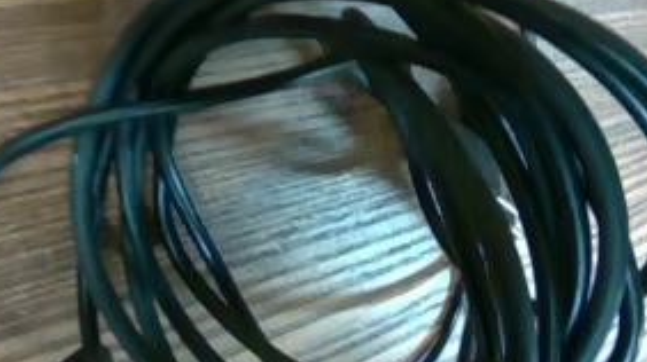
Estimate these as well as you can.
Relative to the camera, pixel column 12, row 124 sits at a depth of 12.5 centimetres.
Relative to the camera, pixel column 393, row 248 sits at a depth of 19.6 centimetres.
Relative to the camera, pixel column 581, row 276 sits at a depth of 11.4 centimetres.
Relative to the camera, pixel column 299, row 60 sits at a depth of 15.7 centimetres.
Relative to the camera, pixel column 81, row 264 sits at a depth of 12.9 centimetres.
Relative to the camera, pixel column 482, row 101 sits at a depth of 11.2 centimetres.
